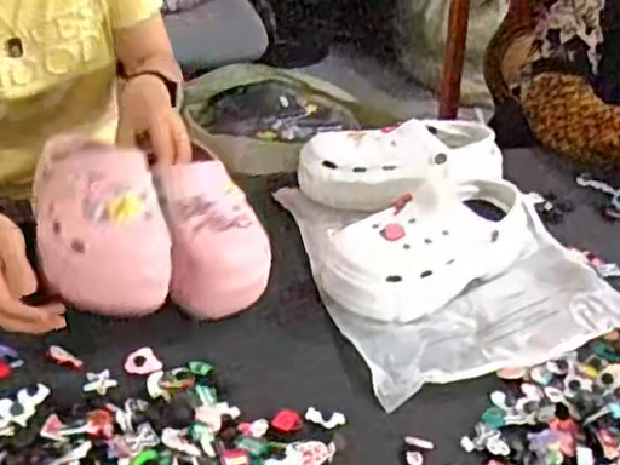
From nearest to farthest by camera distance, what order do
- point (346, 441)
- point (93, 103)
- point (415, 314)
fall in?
point (346, 441) < point (415, 314) < point (93, 103)

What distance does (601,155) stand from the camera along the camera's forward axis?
3.583 feet

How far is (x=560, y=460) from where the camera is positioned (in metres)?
0.70

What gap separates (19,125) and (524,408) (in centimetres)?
74.4

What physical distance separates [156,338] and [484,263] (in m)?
0.35

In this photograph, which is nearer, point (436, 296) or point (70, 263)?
point (70, 263)

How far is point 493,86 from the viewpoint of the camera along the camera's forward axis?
175.5 cm

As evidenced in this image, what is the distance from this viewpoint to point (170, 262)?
767 millimetres

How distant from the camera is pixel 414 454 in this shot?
0.69m

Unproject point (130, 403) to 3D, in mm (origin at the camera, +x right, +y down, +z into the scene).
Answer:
(-153, 146, 692)

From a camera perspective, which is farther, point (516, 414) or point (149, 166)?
point (149, 166)

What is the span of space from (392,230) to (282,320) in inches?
5.67

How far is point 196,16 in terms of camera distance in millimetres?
2291

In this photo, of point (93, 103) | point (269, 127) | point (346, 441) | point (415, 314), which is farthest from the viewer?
point (269, 127)

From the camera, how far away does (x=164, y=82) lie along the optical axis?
3.099ft

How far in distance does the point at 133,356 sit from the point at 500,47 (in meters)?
1.19

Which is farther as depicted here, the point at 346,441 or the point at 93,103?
the point at 93,103

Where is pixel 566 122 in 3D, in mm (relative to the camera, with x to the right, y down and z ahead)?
(362, -155, 1135)

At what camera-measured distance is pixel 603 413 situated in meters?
0.74

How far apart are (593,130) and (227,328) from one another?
0.60m

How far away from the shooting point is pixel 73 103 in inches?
42.74

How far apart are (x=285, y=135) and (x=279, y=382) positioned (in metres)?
0.69

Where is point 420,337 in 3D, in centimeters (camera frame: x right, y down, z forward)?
(10.7, 10.1, 77.8)
